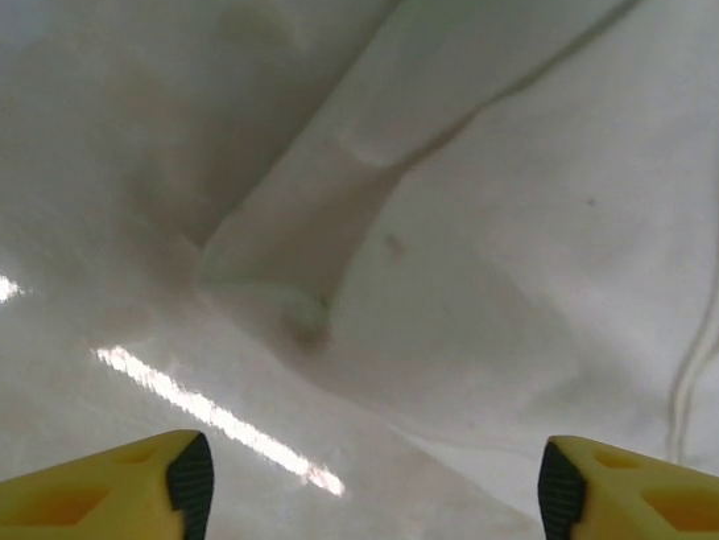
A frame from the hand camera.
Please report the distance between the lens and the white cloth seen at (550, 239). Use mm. It's about 142 mm away.
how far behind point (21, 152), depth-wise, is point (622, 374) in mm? That's about 68 mm.
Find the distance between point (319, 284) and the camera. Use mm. Maybe 127 mm.
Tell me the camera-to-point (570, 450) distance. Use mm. The depth is 86 mm.
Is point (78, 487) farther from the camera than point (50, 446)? No
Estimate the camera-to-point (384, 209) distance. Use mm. Point (384, 209) sits about 125 mm away.
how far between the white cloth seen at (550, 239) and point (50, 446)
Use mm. Estimated: 136 mm.
